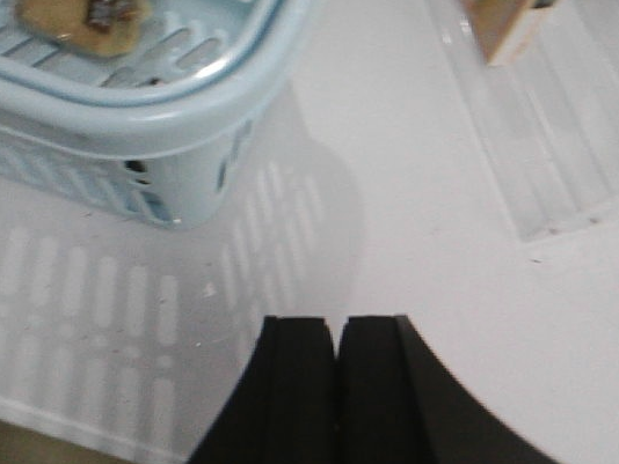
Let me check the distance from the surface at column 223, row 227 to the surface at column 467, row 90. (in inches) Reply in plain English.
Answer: roughly 8.4 inches
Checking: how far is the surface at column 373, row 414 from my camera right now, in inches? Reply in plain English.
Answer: 3.4 inches or so.
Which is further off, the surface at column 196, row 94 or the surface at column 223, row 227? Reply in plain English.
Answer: I think the surface at column 223, row 227.
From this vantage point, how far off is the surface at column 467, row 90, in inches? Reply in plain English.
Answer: I'd say 16.8 inches.
